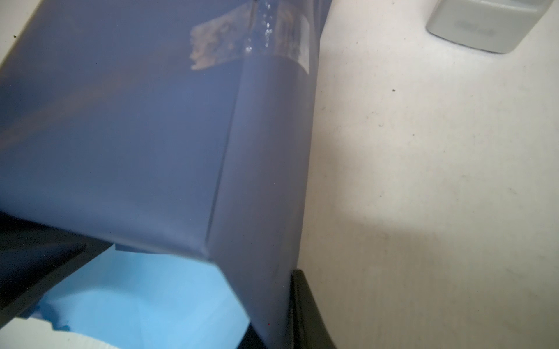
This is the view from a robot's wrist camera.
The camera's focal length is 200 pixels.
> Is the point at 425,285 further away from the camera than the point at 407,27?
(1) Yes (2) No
2
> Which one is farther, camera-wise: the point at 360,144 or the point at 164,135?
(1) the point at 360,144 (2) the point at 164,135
1
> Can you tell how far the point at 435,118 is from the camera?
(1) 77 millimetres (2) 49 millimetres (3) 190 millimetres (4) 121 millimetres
4
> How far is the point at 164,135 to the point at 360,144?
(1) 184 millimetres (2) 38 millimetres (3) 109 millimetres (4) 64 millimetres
3
